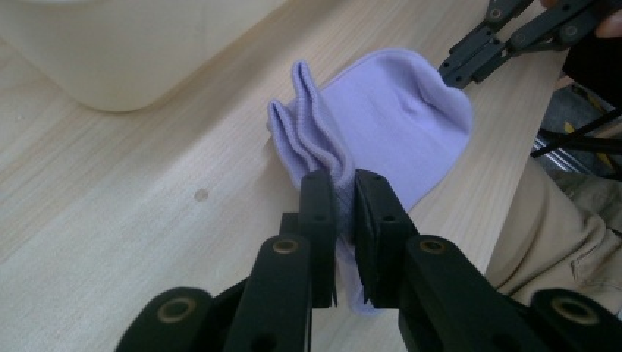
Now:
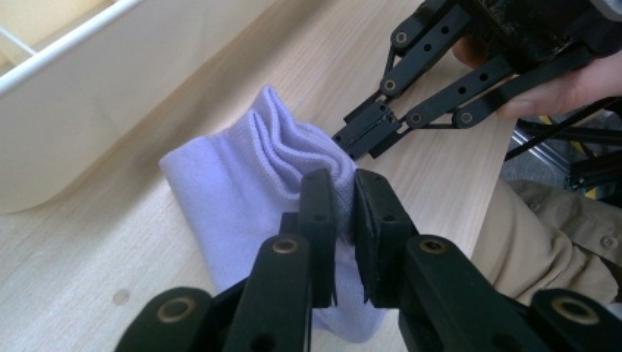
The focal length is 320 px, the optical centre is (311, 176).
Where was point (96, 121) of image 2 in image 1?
[198, 32]
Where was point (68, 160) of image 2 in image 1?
[170, 67]
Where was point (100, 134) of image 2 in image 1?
[196, 49]
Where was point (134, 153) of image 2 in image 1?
[214, 79]
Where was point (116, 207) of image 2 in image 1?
[198, 121]
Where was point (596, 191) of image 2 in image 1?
out of view
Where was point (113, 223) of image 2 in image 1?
[196, 134]
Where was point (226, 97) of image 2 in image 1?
[292, 42]
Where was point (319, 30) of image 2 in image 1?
out of view
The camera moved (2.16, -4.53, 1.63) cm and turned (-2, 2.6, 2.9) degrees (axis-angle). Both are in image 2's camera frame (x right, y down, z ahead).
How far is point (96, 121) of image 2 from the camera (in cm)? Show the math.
Same point in image 1: (198, 32)
Lens distortion: small
Without the rotation = (198, 32) rotated by (2, -2.6, -2.9) degrees = (172, 22)
Shift in y = 22 - 121 = -99 px
Pixels from centre = 22 - 176 = -154 px
Depth = (focal length * move down - pixels from centre * move ahead) / shift = (320 * (-4.53) - (-154) * 1.63) / (-99) = (-1449.6 - (-251.02)) / (-99) = -1198.58 / (-99) = 12.1 cm
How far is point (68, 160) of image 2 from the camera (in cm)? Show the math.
Same point in image 1: (170, 67)
Lens distortion: small
Without the rotation = (170, 67) rotated by (2, -2.6, -2.9) degrees = (145, 60)
Shift in y = 60 - 160 = -100 px
Pixels from centre = 60 - 176 = -116 px
Depth = (focal length * move down - pixels from centre * move ahead) / shift = (320 * (-4.53) - (-116) * 1.63) / (-100) = (-1449.6 - (-189.08)) / (-100) = -1260.52 / (-100) = 12.6 cm
